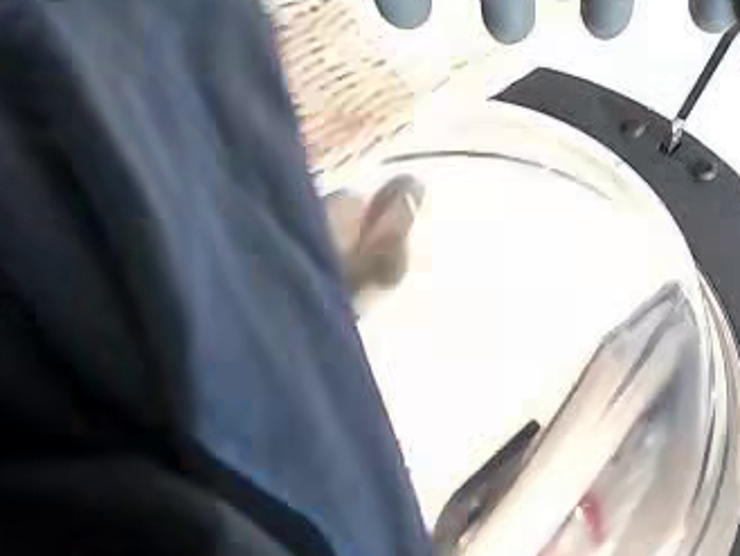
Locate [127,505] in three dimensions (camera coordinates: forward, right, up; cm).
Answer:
(9.8, -2.9, -2.7)

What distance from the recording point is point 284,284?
140mm

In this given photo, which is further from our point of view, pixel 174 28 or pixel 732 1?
pixel 174 28

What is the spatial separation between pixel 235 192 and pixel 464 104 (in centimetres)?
18.1

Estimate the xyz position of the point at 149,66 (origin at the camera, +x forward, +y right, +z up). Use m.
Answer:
(0.144, -0.041, 0.041)

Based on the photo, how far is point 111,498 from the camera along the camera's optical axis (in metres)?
0.099

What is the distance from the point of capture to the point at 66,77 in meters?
0.125

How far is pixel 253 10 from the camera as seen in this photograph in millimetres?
180

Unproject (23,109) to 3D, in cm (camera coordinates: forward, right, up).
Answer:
(13.1, -5.6, 2.9)

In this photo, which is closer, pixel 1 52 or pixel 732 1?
pixel 732 1

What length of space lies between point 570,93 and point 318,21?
19.7 cm

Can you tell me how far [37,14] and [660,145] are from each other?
0.381 metres

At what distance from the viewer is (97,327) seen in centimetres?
12.6

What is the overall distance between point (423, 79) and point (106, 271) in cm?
21.1

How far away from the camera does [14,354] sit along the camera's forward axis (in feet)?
0.444

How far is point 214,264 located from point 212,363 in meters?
0.017

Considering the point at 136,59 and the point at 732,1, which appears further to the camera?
the point at 136,59

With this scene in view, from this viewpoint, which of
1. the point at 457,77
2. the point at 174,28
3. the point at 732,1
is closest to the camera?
the point at 732,1

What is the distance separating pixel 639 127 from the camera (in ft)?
1.413

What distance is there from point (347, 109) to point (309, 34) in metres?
0.037

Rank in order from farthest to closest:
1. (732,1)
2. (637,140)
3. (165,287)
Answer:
(637,140)
(165,287)
(732,1)

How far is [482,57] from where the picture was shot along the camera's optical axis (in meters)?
0.309

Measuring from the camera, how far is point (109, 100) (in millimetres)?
127
